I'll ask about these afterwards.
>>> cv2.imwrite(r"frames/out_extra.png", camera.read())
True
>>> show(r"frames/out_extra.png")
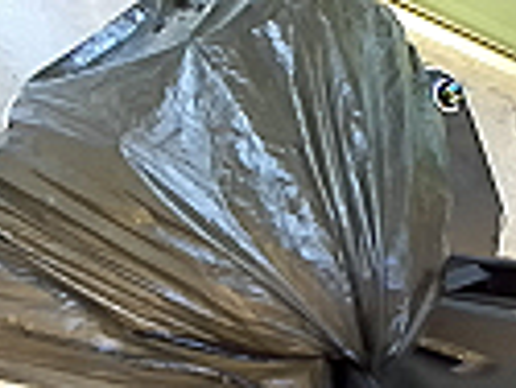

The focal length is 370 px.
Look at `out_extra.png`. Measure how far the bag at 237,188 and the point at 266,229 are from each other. 0.018 m
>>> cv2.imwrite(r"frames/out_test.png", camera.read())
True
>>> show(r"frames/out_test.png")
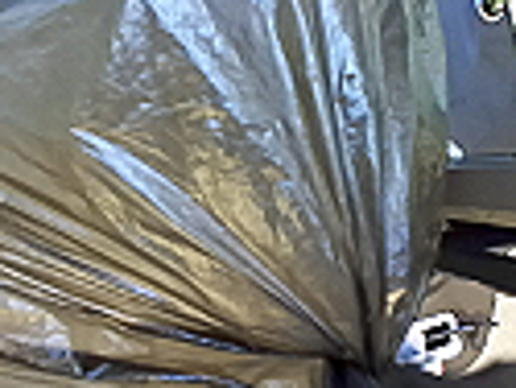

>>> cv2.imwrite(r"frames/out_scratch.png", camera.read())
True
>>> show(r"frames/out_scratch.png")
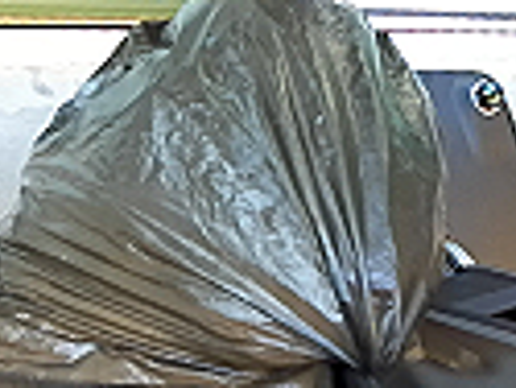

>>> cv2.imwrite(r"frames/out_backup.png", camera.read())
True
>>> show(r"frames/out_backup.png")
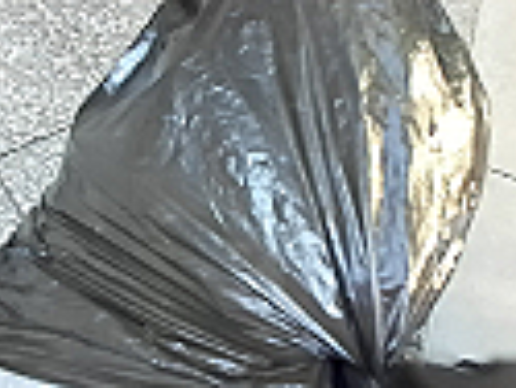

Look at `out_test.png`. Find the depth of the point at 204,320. 0.133 m
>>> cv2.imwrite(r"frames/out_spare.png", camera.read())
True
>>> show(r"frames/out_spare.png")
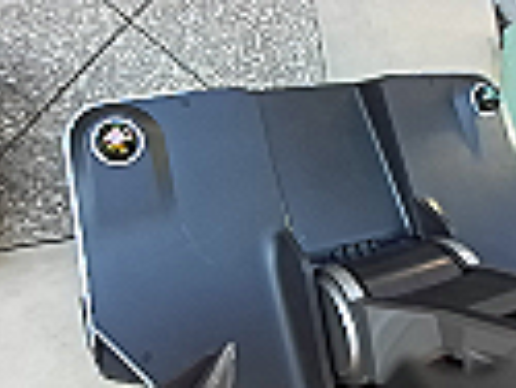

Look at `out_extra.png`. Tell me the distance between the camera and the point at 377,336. 0.113 m
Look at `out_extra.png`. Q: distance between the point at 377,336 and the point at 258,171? 0.065 m
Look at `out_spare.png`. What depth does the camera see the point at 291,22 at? 0.829 m
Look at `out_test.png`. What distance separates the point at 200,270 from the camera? 0.131 m
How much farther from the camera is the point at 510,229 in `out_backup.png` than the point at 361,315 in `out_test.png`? 1.093 m
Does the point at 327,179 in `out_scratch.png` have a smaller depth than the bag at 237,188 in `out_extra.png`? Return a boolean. false
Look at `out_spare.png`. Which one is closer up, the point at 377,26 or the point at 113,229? the point at 113,229
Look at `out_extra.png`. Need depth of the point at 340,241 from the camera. 0.119 m
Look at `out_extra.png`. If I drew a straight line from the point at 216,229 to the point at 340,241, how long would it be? 0.041 m
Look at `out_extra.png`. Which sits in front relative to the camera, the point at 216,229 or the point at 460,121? the point at 216,229
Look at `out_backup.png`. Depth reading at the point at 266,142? 0.138 m
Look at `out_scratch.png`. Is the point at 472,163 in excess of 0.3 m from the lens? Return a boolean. true
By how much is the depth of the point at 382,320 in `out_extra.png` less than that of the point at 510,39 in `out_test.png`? 0.413 m
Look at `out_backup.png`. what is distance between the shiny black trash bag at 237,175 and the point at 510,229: 1.388 m
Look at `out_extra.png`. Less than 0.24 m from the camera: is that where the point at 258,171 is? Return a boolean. true
